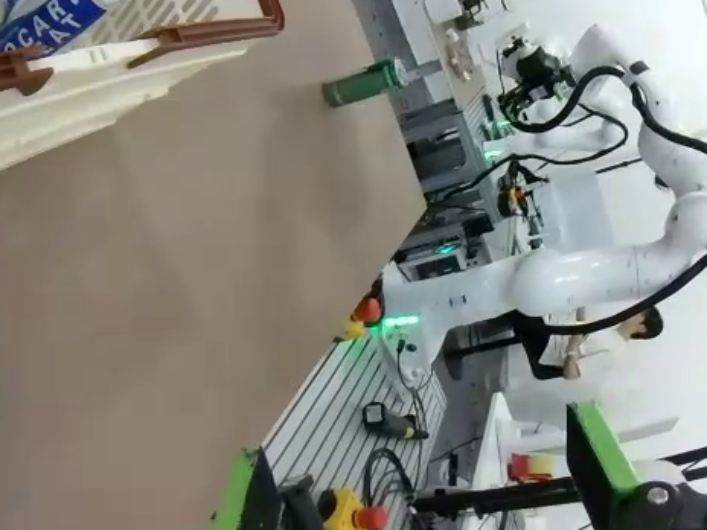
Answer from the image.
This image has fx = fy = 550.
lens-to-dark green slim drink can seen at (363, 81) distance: 93 cm
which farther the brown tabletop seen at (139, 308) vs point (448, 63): point (448, 63)
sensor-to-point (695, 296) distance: 395 cm
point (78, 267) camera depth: 42 cm
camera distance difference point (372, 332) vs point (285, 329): 44 cm
